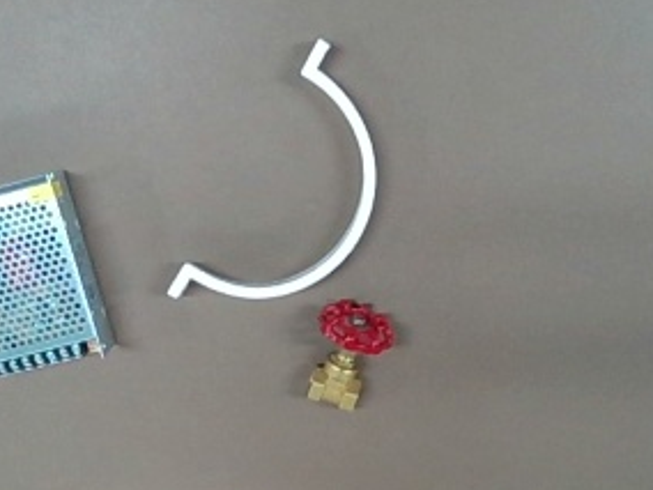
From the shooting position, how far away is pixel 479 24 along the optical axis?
599 millimetres

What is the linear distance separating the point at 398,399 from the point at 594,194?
196 millimetres

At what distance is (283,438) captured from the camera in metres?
0.65

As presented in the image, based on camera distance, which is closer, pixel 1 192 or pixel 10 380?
pixel 1 192

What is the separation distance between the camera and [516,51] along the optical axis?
0.60 meters

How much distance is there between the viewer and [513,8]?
59.8cm

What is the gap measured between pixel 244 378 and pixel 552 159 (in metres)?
0.26

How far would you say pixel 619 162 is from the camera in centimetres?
61.5

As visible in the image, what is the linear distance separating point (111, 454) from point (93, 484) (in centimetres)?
2.8

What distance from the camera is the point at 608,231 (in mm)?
623

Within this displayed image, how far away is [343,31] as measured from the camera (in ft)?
1.97

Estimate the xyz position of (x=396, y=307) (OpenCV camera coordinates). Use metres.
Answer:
(0.049, 0.044, 0.629)

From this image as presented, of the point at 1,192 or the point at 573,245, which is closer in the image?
the point at 1,192

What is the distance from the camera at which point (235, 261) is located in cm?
62.3

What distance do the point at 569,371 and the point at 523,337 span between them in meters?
0.04

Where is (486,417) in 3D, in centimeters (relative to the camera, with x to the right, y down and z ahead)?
(11.5, 12.5, 64.4)

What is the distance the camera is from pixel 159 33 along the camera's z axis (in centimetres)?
59.8

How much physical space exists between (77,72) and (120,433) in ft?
0.85

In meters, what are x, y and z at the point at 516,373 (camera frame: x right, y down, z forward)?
(0.134, 0.092, 0.639)

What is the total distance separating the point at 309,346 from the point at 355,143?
0.478ft
